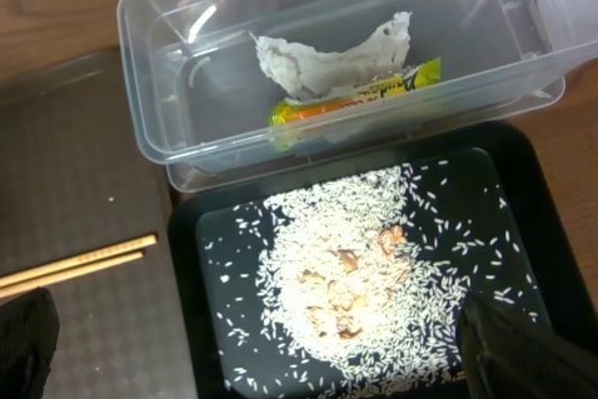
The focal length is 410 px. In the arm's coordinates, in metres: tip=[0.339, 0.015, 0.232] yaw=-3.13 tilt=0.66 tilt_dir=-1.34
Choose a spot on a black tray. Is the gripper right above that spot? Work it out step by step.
Black tray: at (493, 141)
Going straight down, the gripper lands at: (303, 283)
Error right in the picture: about 0.148 m
Error up in the picture: about 0.107 m
Picture right, in the arm's axes = (cos(yaw), sin(yaw)) = (cos(-3.13), sin(-3.13)) = (-1.000, -0.012)
Picture up, in the arm's axes = (-sin(yaw), cos(yaw)) = (0.012, -1.000)
Move = error right * picture right + error up * picture up = 0.148 * (-1.000, -0.012) + 0.107 * (0.012, -1.000) = (-0.147, -0.109) m
Target = tip + move = (0.339, 0.015) + (-0.147, -0.109) = (0.192, -0.094) m
Distance to move = sqrt((-0.147)^2 + (-0.109)^2) = 0.183 m
Lined up (within 0.02 m)? 0.183 >= 0.02, so no
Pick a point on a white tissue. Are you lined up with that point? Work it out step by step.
White tissue: at (309, 71)
Going straight down, the gripper lands at: (303, 283)
Error right in the picture: about 0.010 m
Error up in the picture: about 0.167 m
Picture right, in the arm's axes = (cos(yaw), sin(yaw)) = (cos(-3.13), sin(-3.13)) = (-1.000, -0.012)
Picture up, in the arm's axes = (-sin(yaw), cos(yaw)) = (0.012, -1.000)
Move = error right * picture right + error up * picture up = 0.010 * (-1.000, -0.012) + 0.167 * (0.012, -1.000) = (-0.008, -0.167) m
Target = tip + move = (0.339, 0.015) + (-0.008, -0.167) = (0.331, -0.152) m
Distance to move = sqrt((-0.008)^2 + (-0.167)^2) = 0.167 m
Lined up (within 0.02 m)? 0.167 >= 0.02, so no
